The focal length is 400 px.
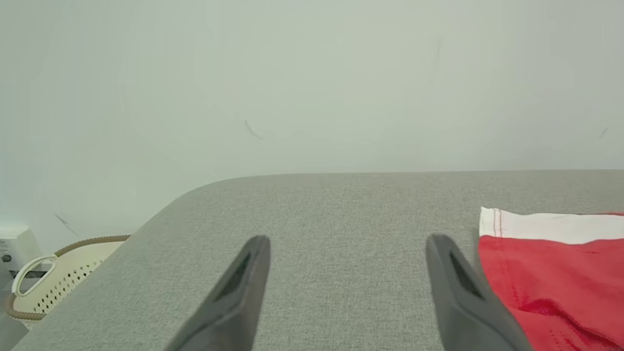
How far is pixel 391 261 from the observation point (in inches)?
11.83

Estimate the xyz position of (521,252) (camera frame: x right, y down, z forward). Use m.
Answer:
(0.144, 0.053, 0.261)

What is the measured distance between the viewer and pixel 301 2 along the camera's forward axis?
582 millimetres

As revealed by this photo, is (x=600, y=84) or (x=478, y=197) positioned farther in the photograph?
(x=600, y=84)

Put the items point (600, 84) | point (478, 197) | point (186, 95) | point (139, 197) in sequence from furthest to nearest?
point (139, 197) > point (186, 95) > point (600, 84) > point (478, 197)

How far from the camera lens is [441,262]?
0.092m

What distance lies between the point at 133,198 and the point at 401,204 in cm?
55.6

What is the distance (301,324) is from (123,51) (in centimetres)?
57.9

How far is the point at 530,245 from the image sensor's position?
26.9cm

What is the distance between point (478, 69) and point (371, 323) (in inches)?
17.65

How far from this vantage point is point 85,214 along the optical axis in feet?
2.574

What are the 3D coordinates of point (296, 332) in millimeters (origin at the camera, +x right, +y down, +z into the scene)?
(-11, 102, 251)

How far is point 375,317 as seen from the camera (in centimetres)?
25.1

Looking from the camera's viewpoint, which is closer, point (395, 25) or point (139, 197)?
point (395, 25)

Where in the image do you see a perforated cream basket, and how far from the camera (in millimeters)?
[61, 272], 781 millimeters

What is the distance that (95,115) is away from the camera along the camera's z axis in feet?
2.326

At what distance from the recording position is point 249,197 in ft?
1.504

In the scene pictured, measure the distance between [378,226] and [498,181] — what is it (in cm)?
16.5
